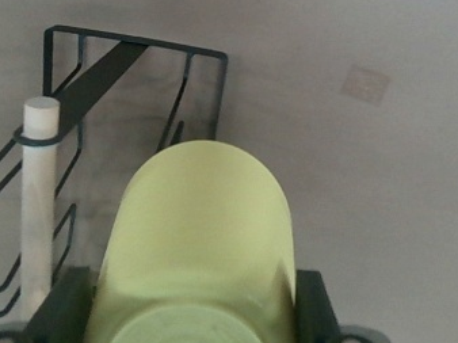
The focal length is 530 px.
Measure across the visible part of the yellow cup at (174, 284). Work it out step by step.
True size ≈ 5.4 cm
Endpoints: (98, 284), (294, 284)
Size in pixels = 294 - 98 = 196 px
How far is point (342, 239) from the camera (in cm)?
41.6
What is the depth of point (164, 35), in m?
0.37
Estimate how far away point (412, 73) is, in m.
0.37
